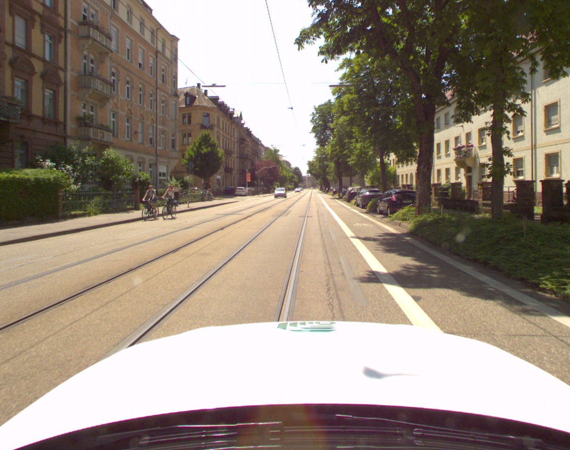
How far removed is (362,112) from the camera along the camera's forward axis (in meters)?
21.7

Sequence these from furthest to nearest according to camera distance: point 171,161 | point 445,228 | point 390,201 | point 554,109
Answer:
point 171,161
point 554,109
point 390,201
point 445,228

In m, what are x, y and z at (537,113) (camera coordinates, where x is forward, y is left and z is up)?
(22.02, -16.35, 7.07)

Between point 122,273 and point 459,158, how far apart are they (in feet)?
108

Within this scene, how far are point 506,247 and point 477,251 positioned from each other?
0.75 m

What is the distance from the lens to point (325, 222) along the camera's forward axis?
15326 millimetres

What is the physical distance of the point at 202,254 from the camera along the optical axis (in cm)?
826

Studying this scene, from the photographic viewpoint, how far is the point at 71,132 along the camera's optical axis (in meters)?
26.2

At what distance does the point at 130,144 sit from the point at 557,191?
33817mm

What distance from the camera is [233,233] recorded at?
12040mm

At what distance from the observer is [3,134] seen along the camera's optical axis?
20045 millimetres

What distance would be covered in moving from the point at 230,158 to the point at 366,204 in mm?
53610

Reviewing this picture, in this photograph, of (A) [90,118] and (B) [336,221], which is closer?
(B) [336,221]

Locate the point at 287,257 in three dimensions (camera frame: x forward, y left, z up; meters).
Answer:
(7.96, -0.07, -0.67)

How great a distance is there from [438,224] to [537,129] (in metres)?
17.5

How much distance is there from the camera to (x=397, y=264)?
23.4 feet

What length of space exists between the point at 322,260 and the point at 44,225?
12.0 meters

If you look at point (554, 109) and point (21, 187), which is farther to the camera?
point (554, 109)

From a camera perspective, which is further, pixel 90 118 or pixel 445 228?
pixel 90 118

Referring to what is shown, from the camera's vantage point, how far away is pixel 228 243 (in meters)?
9.76

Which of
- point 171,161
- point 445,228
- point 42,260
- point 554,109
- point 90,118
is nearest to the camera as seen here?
point 42,260

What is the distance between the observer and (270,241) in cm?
1008

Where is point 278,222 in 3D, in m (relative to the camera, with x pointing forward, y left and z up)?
(15.73, 0.27, 0.15)
